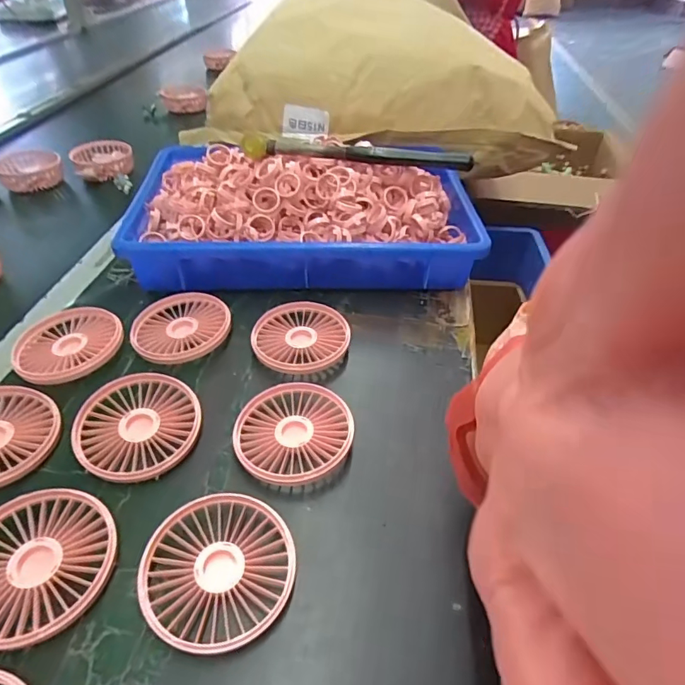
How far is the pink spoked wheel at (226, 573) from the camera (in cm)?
28.7
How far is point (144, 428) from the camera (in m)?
0.348
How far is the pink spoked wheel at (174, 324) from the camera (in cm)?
44.0
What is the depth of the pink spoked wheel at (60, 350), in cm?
41.8
